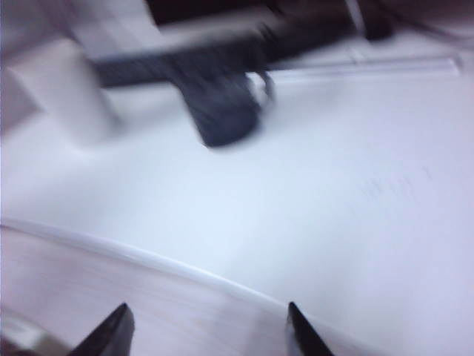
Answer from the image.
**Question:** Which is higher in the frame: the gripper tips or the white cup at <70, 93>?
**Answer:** The white cup at <70, 93> is higher in the frame.

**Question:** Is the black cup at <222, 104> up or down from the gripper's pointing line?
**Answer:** It's down in the gripper's frame.

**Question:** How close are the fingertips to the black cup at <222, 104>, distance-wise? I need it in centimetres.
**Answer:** 26.8cm from the fingertips.

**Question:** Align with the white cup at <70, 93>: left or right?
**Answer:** The white cup at <70, 93>? left.

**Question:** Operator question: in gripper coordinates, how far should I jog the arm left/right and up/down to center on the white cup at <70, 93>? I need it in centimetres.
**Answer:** You'd move 20.7cm to the left and 4.8cm down.

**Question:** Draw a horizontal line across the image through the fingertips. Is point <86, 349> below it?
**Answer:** Yes.

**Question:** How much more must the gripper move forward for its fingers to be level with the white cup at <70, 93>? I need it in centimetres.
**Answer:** It's 34.1cm.

